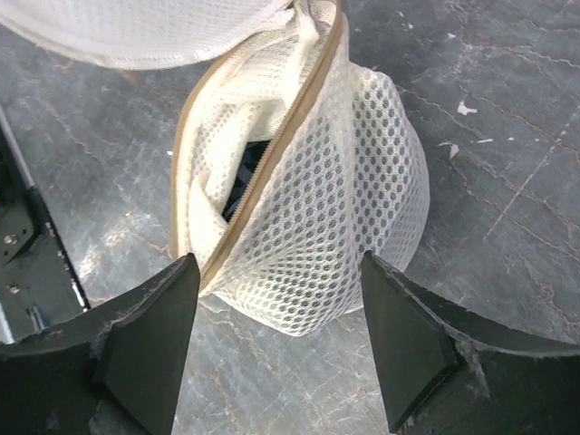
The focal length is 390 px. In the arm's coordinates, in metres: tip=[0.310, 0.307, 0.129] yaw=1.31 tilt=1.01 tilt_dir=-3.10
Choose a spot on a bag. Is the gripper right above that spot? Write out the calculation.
Bag: at (334, 201)
Spot straight below the gripper: (300, 260)
Error right in the image ≈ 0.016 m
Error up in the image ≈ 0.024 m
Image right, in the arm's axes = (cos(yaw), sin(yaw)) = (cos(1.31), sin(1.31)) = (0.258, 0.966)
Image up, in the arm's axes = (-sin(yaw), cos(yaw)) = (-0.966, 0.258)
Move = error right × image right + error up × image up = 0.016 × (0.258, 0.966) + 0.024 × (-0.966, 0.258) = (-0.019, 0.022) m
Goal = tip + move = (0.310, 0.307) + (-0.019, 0.022) = (0.291, 0.329) m
Distance to move = √((-0.019)² + 0.022²) = 0.029 m
Lined up (within 0.02 m)? 0.029 ≥ 0.02, so no
